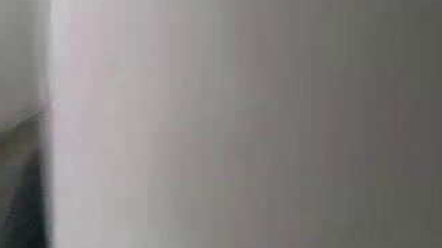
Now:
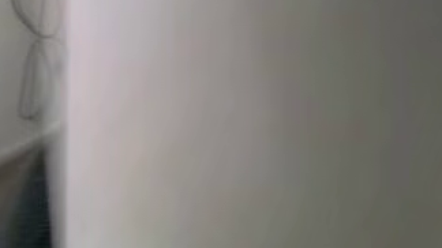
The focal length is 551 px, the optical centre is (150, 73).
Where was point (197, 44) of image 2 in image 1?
out of view
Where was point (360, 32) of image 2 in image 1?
out of view
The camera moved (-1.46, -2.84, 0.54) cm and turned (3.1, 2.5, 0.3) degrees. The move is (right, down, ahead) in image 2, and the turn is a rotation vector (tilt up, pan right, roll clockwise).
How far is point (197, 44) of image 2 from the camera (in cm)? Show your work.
Same point in image 1: out of view, so can't triangulate
Depth by eye ≈ 5.8 cm
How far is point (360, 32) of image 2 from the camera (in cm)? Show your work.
Same point in image 1: out of view, so can't triangulate
Depth by eye ≈ 5.6 cm
